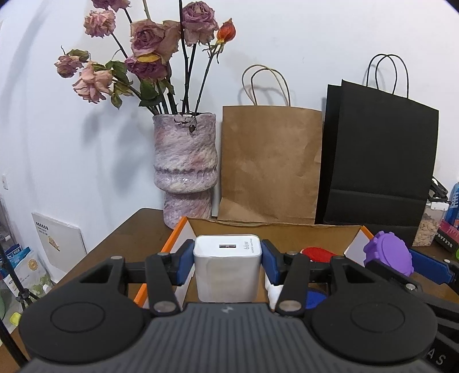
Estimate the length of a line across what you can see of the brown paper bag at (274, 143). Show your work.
True span: about 20.3 cm
Edge pixels: (221, 141), (321, 145)
Span in the image = sqrt((321 - 221)^2 + (145 - 141)^2) = 100 px
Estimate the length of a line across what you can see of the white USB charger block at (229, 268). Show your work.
True span: about 4.0 cm
Edge pixels: (194, 269), (260, 268)
Span in the image = sqrt((260 - 194)^2 + (269 - 268)^2) = 66 px
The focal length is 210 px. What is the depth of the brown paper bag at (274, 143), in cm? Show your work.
Depth = focal length * true span / span in the image = 210 * 20.3 / 100 = 42.6 cm
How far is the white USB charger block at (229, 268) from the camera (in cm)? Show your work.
Depth = focal length * true span / span in the image = 210 * 4.0 / 66 = 12.7 cm
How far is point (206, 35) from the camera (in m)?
0.249
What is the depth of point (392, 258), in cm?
12.3
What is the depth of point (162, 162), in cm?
38.2
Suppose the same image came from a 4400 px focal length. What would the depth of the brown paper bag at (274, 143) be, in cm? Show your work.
Depth = focal length * true span / span in the image = 4400 * 20.3 / 100 = 893.2 cm
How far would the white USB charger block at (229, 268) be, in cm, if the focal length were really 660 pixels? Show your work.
Depth = focal length * true span / span in the image = 660 * 4.0 / 66 = 40.0 cm
